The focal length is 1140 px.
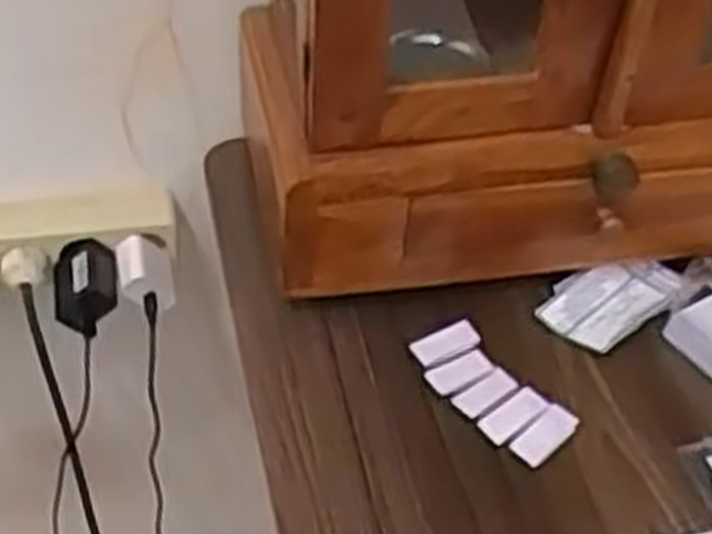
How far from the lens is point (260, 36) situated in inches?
29.28

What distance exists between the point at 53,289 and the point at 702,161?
45.6 centimetres

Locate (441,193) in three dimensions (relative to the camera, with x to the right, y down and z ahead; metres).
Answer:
(0.049, -0.042, 0.667)

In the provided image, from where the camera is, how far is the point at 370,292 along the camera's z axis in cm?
72.3

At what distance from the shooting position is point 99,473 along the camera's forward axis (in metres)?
1.041

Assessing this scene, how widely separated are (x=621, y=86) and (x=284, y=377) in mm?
255

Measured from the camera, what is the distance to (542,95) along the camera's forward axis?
0.652 m

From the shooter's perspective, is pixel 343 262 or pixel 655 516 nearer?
pixel 655 516

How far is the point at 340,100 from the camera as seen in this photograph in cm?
63.7

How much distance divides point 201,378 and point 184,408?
39 millimetres

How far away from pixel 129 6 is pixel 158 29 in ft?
0.107

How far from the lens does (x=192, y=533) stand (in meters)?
1.246

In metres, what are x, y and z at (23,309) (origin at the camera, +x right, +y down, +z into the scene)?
(-0.251, 0.032, 0.839)

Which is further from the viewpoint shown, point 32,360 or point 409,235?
point 32,360

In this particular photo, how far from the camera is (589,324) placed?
2.384 feet

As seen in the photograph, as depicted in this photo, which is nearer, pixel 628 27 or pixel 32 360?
pixel 628 27

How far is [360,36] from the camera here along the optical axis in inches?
24.27

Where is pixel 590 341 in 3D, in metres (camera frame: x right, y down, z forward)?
(0.144, 0.046, 0.719)

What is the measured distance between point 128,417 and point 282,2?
450mm

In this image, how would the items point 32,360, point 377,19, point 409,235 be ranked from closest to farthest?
1. point 377,19
2. point 409,235
3. point 32,360

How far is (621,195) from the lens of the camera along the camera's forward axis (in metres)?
0.682

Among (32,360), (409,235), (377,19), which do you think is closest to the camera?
(377,19)

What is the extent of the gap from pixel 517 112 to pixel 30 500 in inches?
27.40
